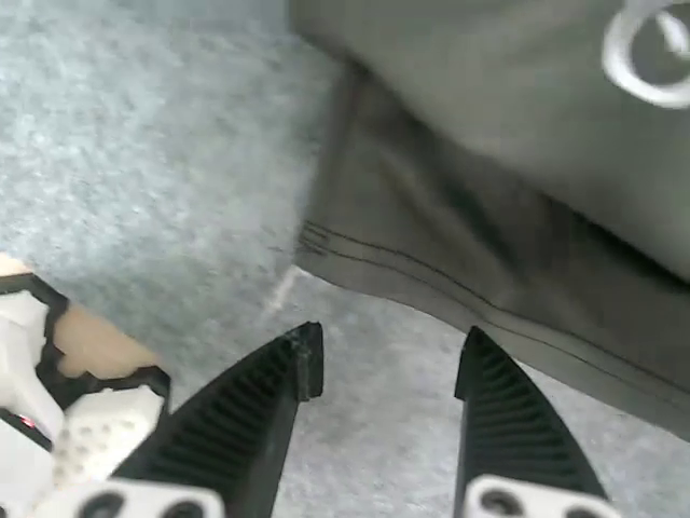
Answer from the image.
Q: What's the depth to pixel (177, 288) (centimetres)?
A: 17.7 cm
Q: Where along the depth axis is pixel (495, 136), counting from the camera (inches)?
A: 6.0 in
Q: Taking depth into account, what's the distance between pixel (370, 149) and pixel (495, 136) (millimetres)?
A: 39 mm
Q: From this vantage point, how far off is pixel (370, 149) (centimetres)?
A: 15.5 cm
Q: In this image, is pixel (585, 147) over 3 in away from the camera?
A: yes
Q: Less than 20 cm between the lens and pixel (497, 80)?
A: yes
